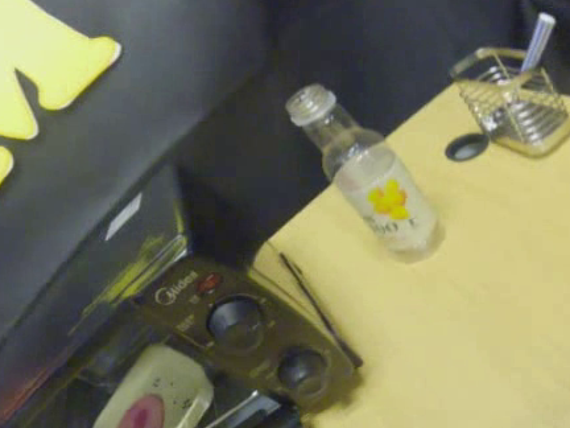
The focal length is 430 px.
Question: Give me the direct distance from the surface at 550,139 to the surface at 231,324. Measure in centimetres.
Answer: 37.1 centimetres.

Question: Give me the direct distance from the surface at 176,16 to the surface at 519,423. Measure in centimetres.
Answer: 68.8 centimetres.

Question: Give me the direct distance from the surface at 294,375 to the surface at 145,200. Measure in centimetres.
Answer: 24.0 centimetres.

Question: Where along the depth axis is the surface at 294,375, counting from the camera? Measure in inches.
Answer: 11.0 inches.

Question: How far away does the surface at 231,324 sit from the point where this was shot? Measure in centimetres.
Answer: 24.8 centimetres.

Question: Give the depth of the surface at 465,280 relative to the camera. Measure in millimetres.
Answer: 340 millimetres.

